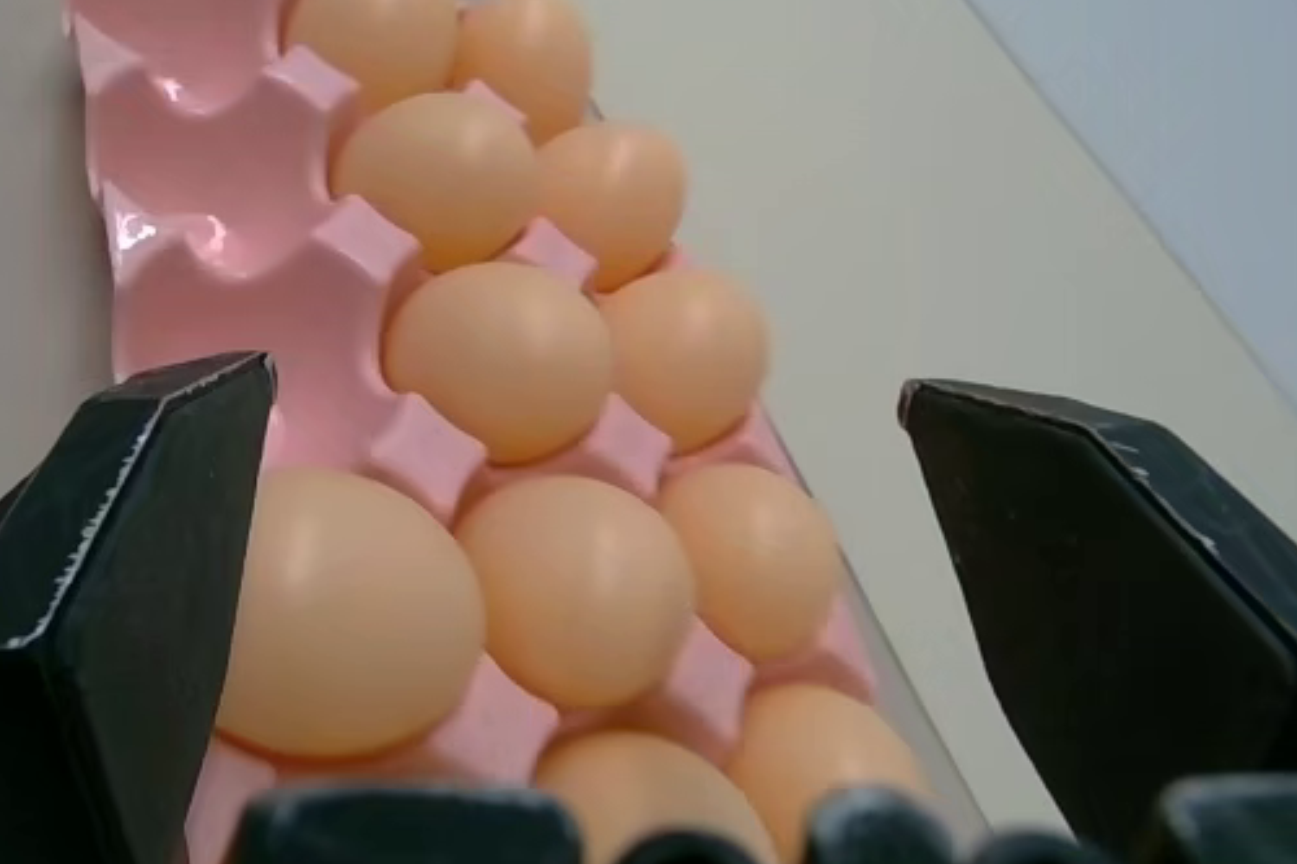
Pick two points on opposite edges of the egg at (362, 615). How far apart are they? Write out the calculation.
True size ≈ 3.7 cm
Opposite edges: (337, 757), (386, 487)
Size in pixels = √((386 − 337)² + (757 − 487)²) = 274 px
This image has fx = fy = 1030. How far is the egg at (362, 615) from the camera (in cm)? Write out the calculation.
Depth = focal length × true size ÷ size in pixels = 1030 × 3.7 ÷ 274 = 13.9 cm
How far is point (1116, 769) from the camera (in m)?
0.071
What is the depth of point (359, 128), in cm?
22.3
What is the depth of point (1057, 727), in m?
0.078
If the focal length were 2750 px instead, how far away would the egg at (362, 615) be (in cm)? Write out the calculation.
Depth = focal length × true size ÷ size in pixels = 2750 × 3.7 ÷ 274 = 37.1 cm
